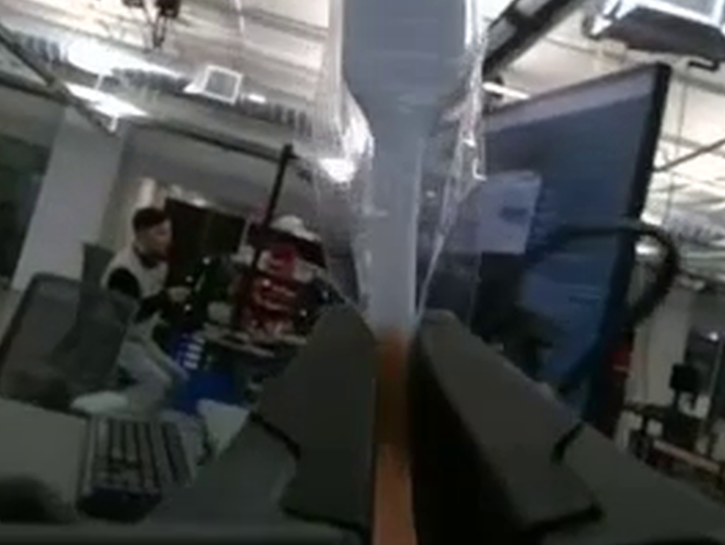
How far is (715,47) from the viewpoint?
11.374 feet

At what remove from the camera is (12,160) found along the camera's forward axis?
4.480 m

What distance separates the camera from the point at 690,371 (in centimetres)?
477.1

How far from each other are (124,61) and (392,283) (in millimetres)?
4762

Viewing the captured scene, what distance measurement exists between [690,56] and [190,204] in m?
2.436

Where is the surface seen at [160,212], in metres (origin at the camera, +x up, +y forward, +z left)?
(0.295, 4.266, 0.989)

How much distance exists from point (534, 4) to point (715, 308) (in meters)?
2.668

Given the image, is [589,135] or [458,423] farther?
[589,135]

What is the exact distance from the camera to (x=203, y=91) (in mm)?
4595

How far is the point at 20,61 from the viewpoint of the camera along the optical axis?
4.516 metres

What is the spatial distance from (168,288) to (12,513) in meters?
3.312

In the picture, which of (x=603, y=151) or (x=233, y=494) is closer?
(x=233, y=494)

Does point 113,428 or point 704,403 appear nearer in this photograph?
point 113,428

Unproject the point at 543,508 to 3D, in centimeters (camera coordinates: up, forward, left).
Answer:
(-1.6, 6.4, -1.2)

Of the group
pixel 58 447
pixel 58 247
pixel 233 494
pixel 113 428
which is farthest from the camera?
pixel 58 247

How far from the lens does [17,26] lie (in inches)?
177.60

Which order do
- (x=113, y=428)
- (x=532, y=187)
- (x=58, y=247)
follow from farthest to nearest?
(x=58, y=247)
(x=113, y=428)
(x=532, y=187)

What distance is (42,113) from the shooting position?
4.512 meters

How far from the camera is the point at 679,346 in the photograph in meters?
4.791

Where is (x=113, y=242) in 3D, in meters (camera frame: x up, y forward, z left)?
(0.157, 4.519, 1.289)

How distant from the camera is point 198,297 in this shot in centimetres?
412.4

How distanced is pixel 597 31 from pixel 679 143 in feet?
4.151

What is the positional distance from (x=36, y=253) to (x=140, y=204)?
586 millimetres
